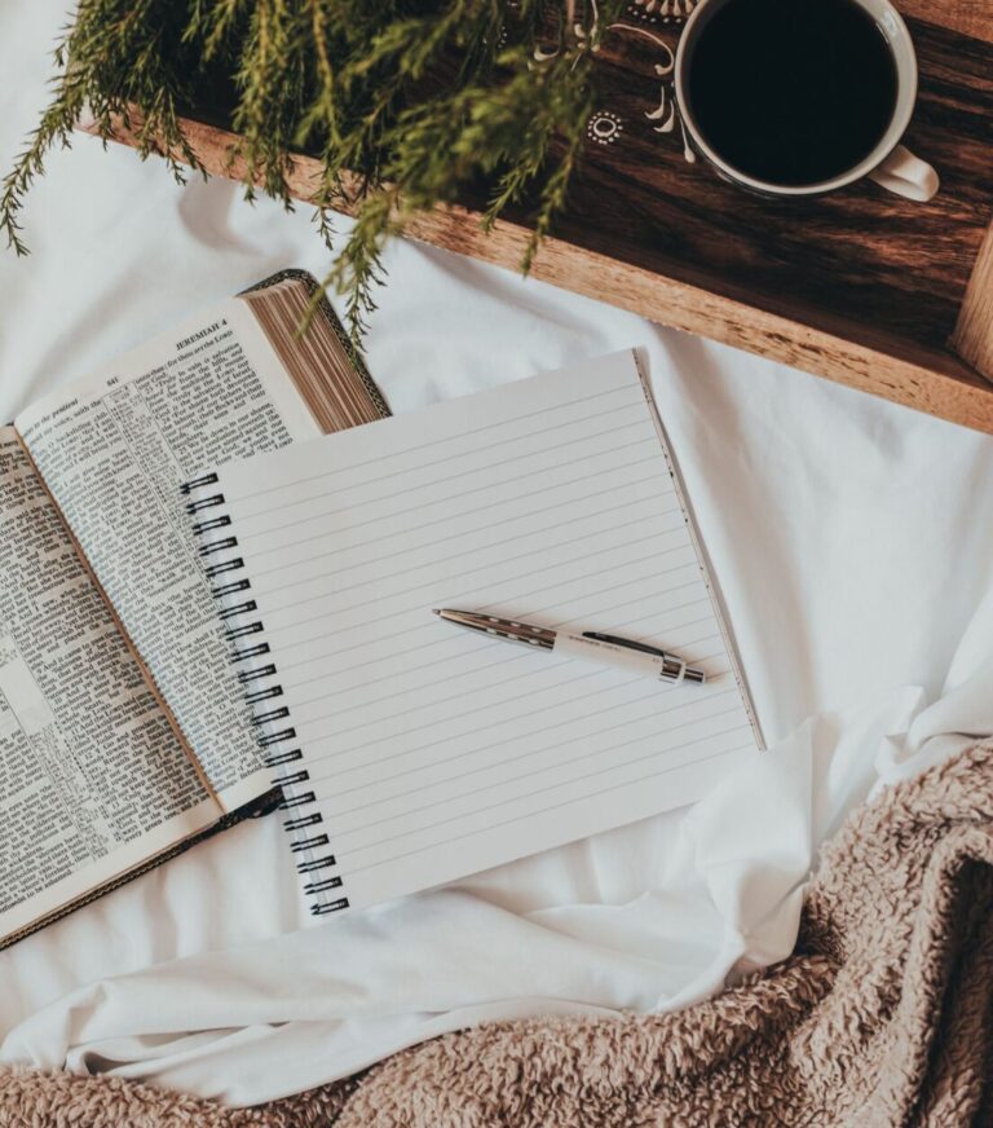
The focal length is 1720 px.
Q: Checking: how far is the bible page located at (144,505) from my camera right now? Report lengths in cm. Answer in a sentence.
A: Seen from the camera, the bible page located at (144,505) lies at a depth of 81.8 cm.
Q: How far back from the lens is the ballpoint pen located at (581,644)? Report lengths in cm. Answer in a sentence.
A: As far as I can tell, the ballpoint pen located at (581,644) is 80.1 cm from the camera.
Q: How far back from the lens is the notebook located at (444,694)? Report lengths in cm. Answer in a sentence.
A: The distance from the camera to the notebook located at (444,694) is 80.4 cm.
Q: Taking the mug handle located at (907,175) as the closer one, how much farther is the point at (503,380)? Report lengths in cm. Answer in a sentence.
A: Compared with the mug handle located at (907,175), the point at (503,380) is farther from the lens by 12.8 cm.
Q: How far is it from the notebook located at (444,694) over to the bible page located at (144,505)? Report lengths in cm. Answer in a sentence.
A: A string stretched from the notebook located at (444,694) to the bible page located at (144,505) would measure 16.9 cm.
Q: From the camera, how far is the point at (869,256)? Report lengths in cm. Answer in a sentence.
A: The camera sees the point at (869,256) at a depth of 74.2 cm.
